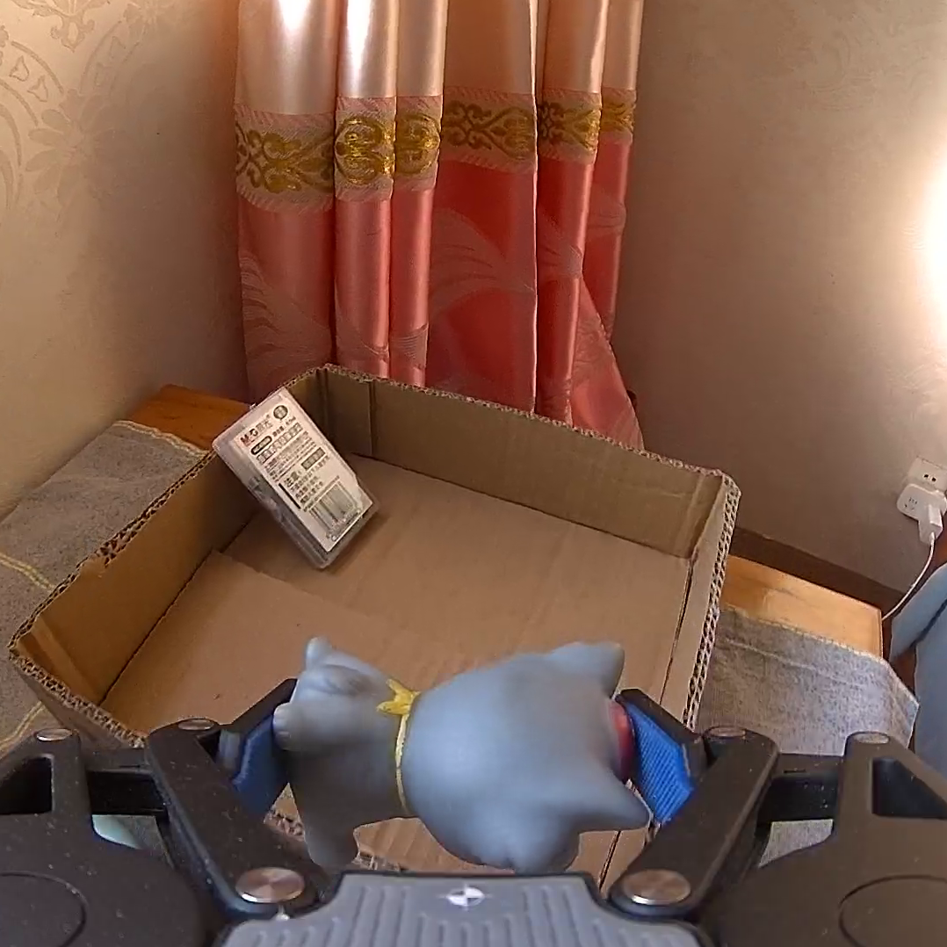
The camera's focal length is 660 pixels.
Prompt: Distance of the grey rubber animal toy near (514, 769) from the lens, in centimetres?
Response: It's about 10.4 cm away.

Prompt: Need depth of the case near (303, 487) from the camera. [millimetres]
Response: The camera is 336 mm from the case near (303, 487).

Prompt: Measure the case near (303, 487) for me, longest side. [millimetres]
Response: 88 mm or so.

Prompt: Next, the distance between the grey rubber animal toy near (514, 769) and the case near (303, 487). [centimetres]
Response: I get 25.8 cm.

